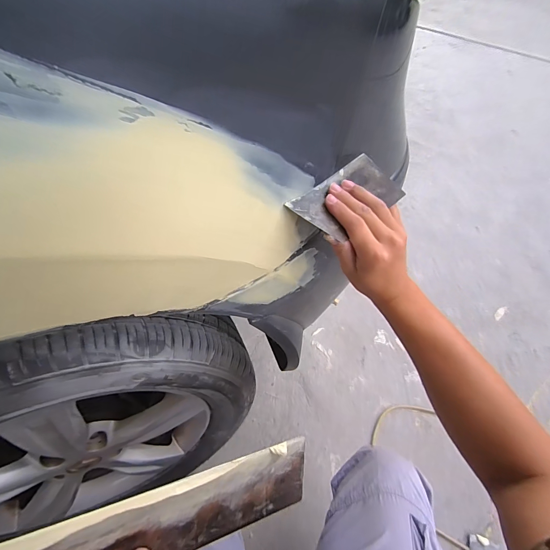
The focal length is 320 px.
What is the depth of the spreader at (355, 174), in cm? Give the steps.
Edge pixels: (284, 205), (404, 193)
Actual size ≈ 14.2 cm
Size in pixels = √((404 − 284)² + (205 − 193)²) = 121 px
Depth = focal length × actual size / size in pixels = 320 × 14.2 / 121 = 37.6 cm
